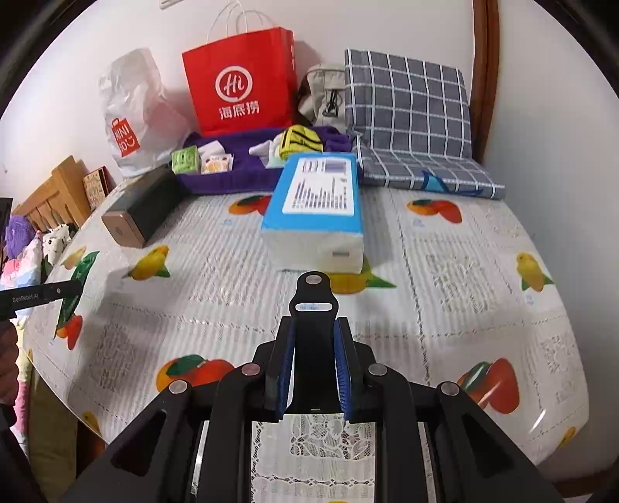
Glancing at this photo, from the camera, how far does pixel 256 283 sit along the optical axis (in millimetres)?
230

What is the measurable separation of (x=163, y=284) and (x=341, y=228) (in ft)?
0.676

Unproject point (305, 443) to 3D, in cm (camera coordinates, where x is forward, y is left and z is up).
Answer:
(13.3, 0.6, -12.7)

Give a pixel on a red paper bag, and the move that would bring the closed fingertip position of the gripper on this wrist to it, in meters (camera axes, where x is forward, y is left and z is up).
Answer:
[242,77], offset (0.240, 0.152, 0.423)

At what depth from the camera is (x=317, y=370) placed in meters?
0.102

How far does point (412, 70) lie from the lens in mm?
325

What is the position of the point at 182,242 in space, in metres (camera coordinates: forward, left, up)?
(0.282, 0.176, 0.029)

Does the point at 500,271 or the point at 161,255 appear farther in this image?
the point at 161,255

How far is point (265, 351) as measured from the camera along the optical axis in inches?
3.54

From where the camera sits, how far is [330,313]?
0.402 ft

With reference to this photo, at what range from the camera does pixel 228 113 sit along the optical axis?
43.2 cm

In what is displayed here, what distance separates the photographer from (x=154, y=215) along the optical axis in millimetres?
292

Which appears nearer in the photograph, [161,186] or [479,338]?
[479,338]

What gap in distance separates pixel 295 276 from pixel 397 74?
0.425 metres

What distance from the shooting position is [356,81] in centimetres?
33.3

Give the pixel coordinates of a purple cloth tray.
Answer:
(240, 170)

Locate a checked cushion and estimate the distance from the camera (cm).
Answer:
(406,116), 36.8 cm

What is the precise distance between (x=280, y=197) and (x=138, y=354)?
0.708 feet

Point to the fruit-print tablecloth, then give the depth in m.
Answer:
(445, 271), 0.227 m

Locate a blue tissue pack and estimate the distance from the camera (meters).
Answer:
[315, 209], 0.209 meters

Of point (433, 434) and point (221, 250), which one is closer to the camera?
point (433, 434)

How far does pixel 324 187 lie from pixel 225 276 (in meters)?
0.137
